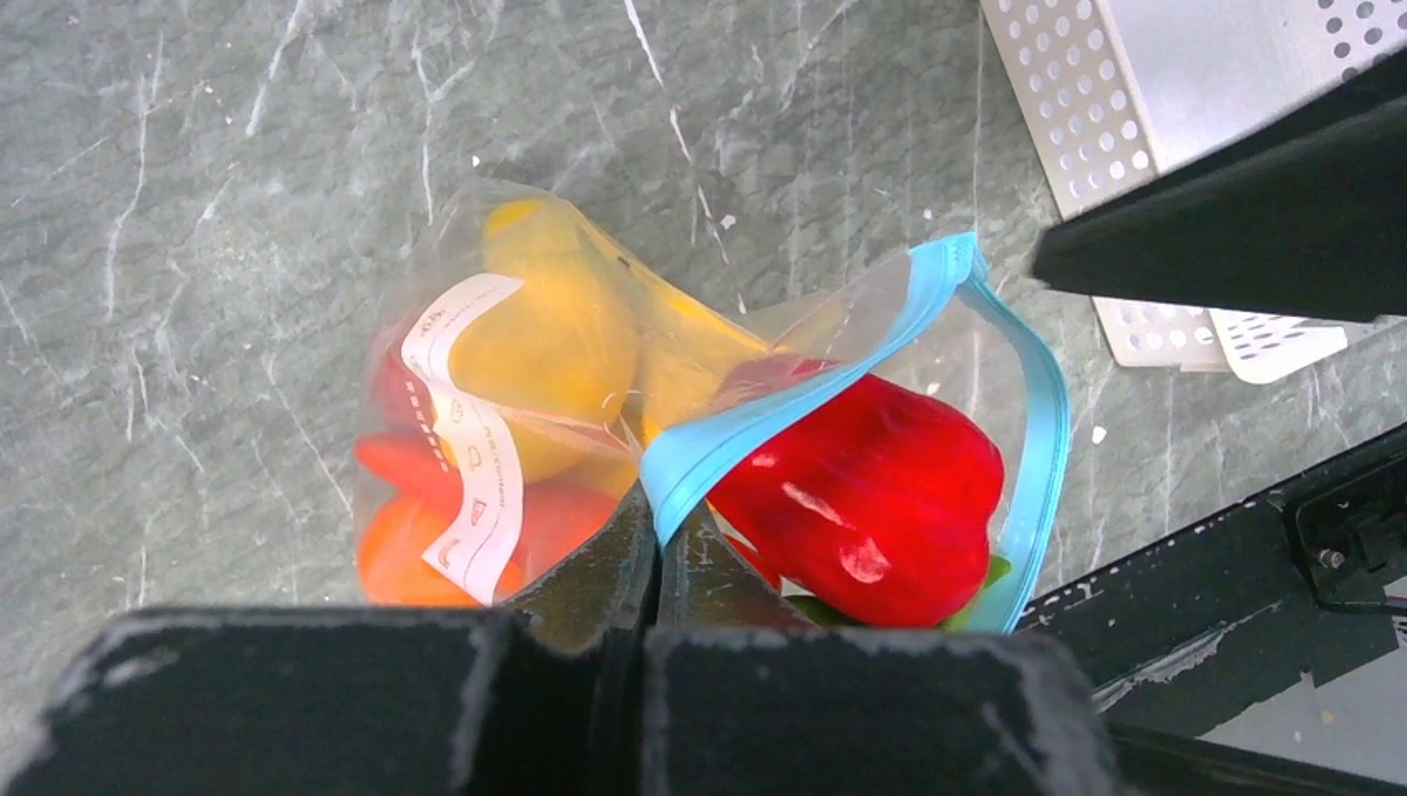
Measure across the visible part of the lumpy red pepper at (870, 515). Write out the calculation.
True size ~ 6.8 cm
Opposite edges: (801, 585), (966, 419)
Apparent size = sqrt((966 - 801)**2 + (585 - 419)**2) = 234 px
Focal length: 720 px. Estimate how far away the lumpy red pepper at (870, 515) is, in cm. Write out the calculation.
Depth = focal length * true size / apparent size = 720 * 6.8 / 234 = 20.9 cm
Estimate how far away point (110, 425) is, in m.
0.32
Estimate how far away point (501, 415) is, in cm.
21.5
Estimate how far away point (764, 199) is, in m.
0.37
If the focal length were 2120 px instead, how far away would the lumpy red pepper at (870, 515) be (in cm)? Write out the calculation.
Depth = focal length * true size / apparent size = 2120 * 6.8 / 234 = 61.6 cm
